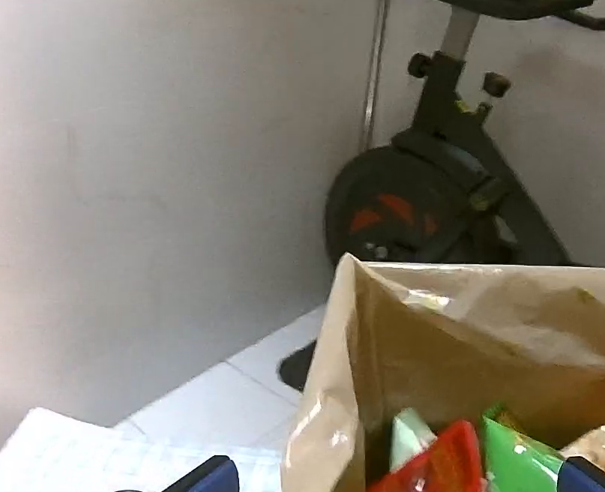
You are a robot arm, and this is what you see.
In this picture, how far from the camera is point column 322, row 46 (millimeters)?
1269 millimeters
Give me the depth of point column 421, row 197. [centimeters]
111.8 centimeters
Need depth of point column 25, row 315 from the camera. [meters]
0.915 meters
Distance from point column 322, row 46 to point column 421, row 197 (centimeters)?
45.3 centimeters
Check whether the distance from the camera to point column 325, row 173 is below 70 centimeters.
nope
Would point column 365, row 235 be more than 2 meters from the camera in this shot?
nope
